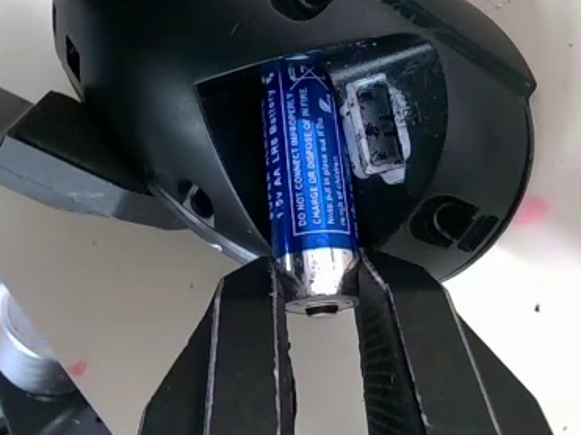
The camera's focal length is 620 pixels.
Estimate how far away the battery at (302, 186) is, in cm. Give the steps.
Actual size ~ 1.3 cm
Endpoints: (268, 190), (349, 181)
Size in the image = sqrt((349 - 268)**2 + (190 - 181)**2) = 81 px
Depth = focal length * actual size / size in the image = 620 * 1.3 / 81 = 10.0 cm
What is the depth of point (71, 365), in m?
0.17
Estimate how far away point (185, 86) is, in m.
0.10
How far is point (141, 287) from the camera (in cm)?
15.8
